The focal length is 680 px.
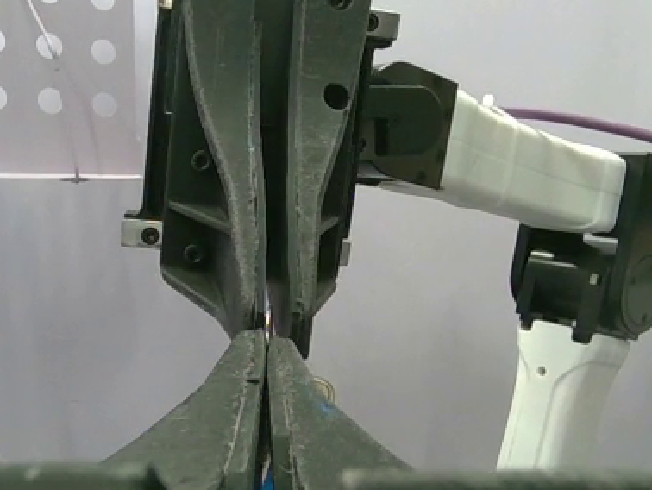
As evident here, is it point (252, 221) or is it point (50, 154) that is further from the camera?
point (50, 154)

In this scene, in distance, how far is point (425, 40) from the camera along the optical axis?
74.8cm

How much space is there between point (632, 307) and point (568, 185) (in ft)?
0.326

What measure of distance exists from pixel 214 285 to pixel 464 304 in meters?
0.611

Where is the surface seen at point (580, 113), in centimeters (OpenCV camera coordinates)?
(27.1, -14.1, 75.0)

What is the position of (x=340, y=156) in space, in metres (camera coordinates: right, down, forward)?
(0.004, -0.028, 0.219)

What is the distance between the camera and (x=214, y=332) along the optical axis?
0.800 metres

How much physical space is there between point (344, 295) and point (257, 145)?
1.983 feet

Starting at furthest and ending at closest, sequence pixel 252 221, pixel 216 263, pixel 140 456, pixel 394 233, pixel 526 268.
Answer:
pixel 394 233, pixel 526 268, pixel 216 263, pixel 252 221, pixel 140 456

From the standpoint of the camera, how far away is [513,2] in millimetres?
739

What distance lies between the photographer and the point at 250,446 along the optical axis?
0.085 m

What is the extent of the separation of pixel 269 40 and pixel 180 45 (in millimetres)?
27

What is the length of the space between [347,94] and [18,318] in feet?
2.416

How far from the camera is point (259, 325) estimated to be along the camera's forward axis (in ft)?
0.495

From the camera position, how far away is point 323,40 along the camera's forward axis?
20.1 cm

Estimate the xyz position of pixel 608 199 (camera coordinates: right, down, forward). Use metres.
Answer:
(0.184, -0.030, 0.459)

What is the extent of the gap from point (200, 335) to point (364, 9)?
641mm

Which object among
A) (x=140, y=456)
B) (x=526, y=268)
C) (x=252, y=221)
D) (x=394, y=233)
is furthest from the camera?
(x=394, y=233)

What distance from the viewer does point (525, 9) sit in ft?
2.427

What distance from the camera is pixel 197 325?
0.799 meters

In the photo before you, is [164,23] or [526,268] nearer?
[164,23]

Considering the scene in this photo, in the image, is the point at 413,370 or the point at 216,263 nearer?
the point at 216,263

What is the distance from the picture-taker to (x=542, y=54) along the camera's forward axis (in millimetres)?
745
